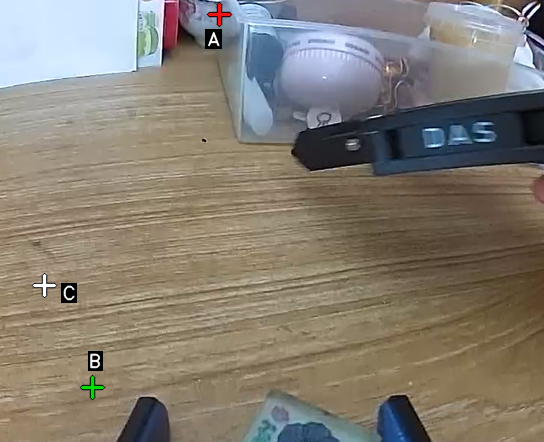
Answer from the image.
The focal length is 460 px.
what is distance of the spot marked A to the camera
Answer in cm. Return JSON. {"estimate_cm": 34.9}
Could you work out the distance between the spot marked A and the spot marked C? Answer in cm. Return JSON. {"estimate_cm": 27.6}
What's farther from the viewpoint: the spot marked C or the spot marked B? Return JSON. {"estimate": "spot marked C"}
